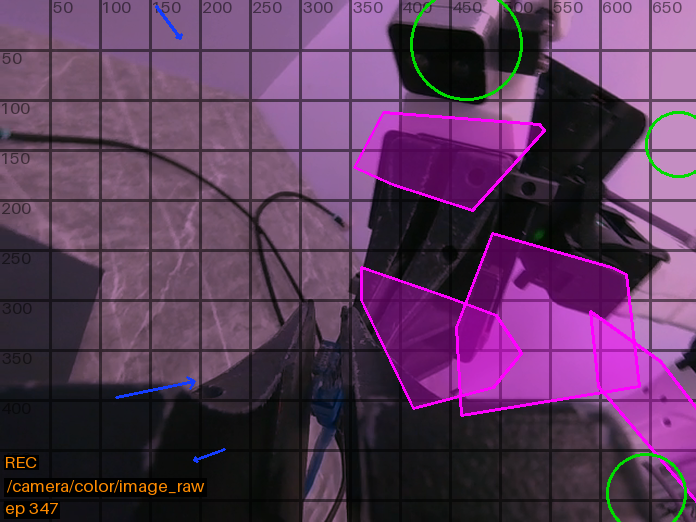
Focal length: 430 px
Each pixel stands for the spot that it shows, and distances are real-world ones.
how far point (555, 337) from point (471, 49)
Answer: 27.2 inches
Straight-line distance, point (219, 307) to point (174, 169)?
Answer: 7.7 inches
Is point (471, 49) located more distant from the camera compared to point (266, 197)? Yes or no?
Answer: no
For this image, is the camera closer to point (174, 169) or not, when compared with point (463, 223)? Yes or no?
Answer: no
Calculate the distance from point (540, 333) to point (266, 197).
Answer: 20.7 inches
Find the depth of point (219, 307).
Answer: 17.9 inches
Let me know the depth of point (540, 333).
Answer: 29.3 inches
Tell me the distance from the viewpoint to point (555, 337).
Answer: 29.0 inches
